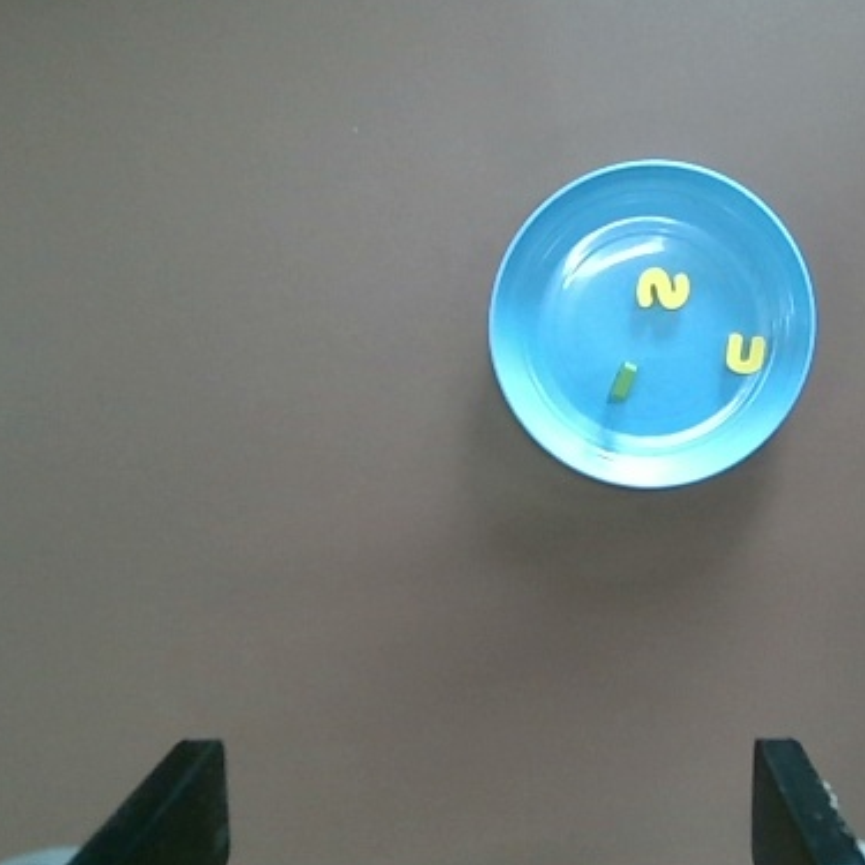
> How far from the tips of my gripper is the blue plate near (621,365)? [inches] No need to be exact. Return JSON.
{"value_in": 16}
